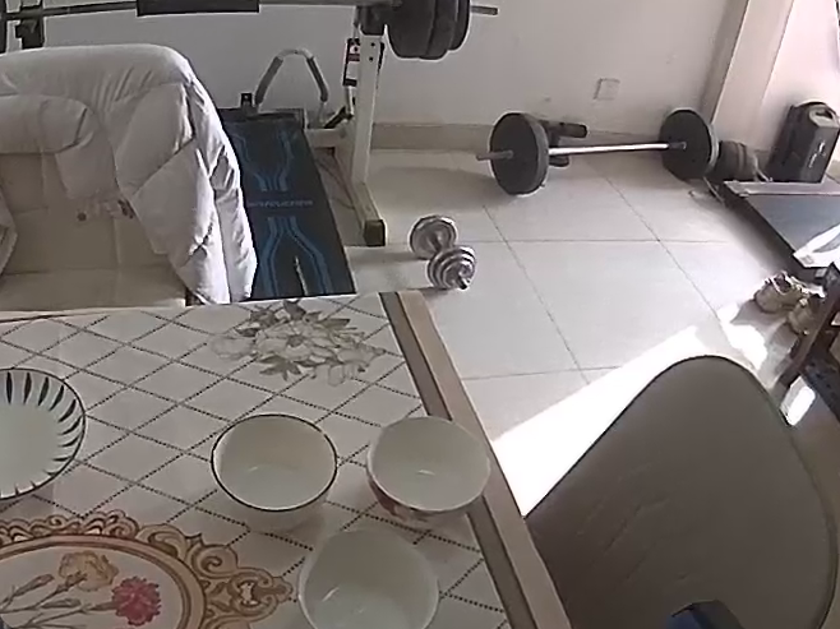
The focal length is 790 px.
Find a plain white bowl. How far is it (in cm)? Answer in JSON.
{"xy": [428, 466], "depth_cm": 76.3}
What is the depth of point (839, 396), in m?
1.917
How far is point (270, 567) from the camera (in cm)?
67.1
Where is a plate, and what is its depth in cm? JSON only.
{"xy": [3, 436], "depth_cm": 74.6}
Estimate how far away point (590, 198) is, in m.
2.531
